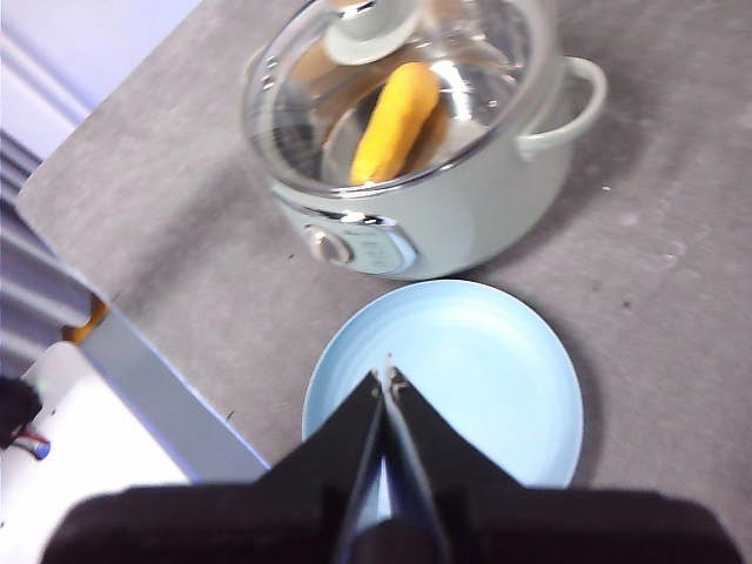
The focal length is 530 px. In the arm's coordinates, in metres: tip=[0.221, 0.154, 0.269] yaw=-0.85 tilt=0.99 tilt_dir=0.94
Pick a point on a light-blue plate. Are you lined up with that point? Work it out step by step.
Light-blue plate: pixel (478, 353)
Going straight down, the gripper lands at: (503, 536)
Offset right in the image ≈ -0.002 m
Offset up in the image ≈ 0.123 m
Image right, in the arm's axes = (cos(yaw), sin(yaw)) = (cos(-0.85), sin(-0.85)) = (0.660, -0.751)
Image up, in the arm's axes = (-sin(yaw), cos(yaw)) = (0.751, 0.660)
Move = offset right · image right + offset up · image up = -0.002 · (0.660, -0.751) + 0.123 · (0.751, 0.660) = (0.091, 0.083) m
Target = tip + move = (0.221, 0.154) + (0.091, 0.083) = (0.312, 0.237) m
Distance to move = √(0.091² + 0.083²) = 0.123 m
Lined up (within 0.02 m)? 0.123 ≥ 0.02, so no
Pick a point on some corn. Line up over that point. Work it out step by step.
Corn: pixel (408, 99)
Going straight down, the gripper lands at: (503, 536)
Offset right in the image ≈ -0.029 m
Offset up in the image ≈ 0.309 m
Image right, in the arm's axes = (cos(yaw), sin(yaw)) = (cos(-0.85), sin(-0.85)) = (0.660, -0.751)
Image up, in the arm's axes = (-sin(yaw), cos(yaw)) = (0.751, 0.660)
Move = offset right · image right + offset up · image up = -0.029 · (0.660, -0.751) + 0.309 · (0.751, 0.660) = (0.213, 0.226) m
Target = tip + move = (0.221, 0.154) + (0.213, 0.226) = (0.434, 0.380) m
Distance to move = √(0.213² + 0.226²) = 0.311 m
Lined up before moving (within 0.02 m)? 0.311 ≥ 0.02, so no
